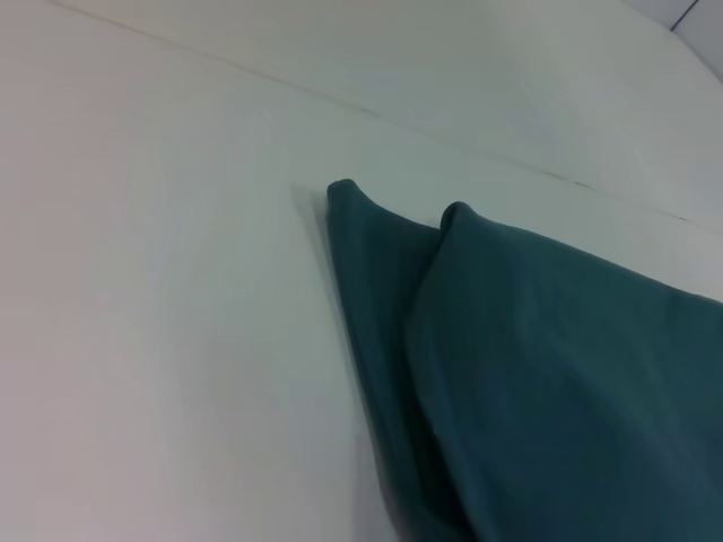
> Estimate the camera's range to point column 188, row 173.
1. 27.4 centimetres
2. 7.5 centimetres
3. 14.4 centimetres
1
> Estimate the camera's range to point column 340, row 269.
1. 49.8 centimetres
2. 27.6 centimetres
2
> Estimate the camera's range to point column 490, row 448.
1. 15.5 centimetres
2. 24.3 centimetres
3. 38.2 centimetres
2
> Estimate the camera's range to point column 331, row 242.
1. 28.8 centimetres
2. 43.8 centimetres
1
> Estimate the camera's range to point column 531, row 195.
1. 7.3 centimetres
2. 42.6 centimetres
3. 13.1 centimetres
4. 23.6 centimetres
2
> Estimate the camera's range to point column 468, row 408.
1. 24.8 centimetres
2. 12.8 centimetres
1
